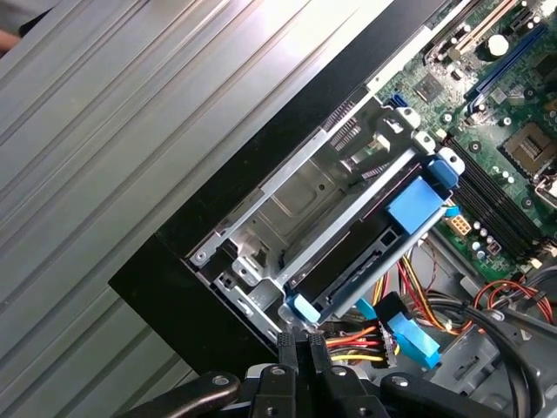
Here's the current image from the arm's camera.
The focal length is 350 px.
From the camera's viewpoint, the farther of the case at pixel x=174, y=261 and the motherboard at pixel x=496, y=112 is the motherboard.
Depth comparison of the disk at pixel x=365, y=252 and the point at x=464, y=306: the farther is the point at x=464, y=306.
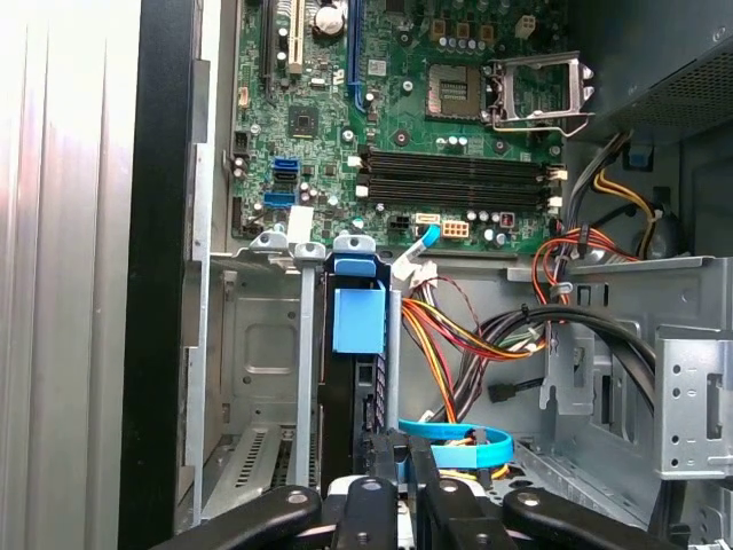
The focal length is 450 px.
Depth comparison of the point at x=134, y=471 and the point at x=299, y=458: the farther is the point at x=299, y=458.
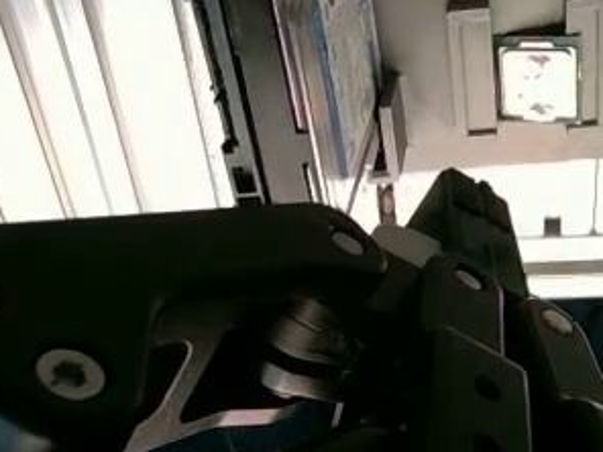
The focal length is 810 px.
Depth comparison of the brushed grey metal plate at pixel x=233, y=387 and the point at x=561, y=277: the farther is the point at x=561, y=277.
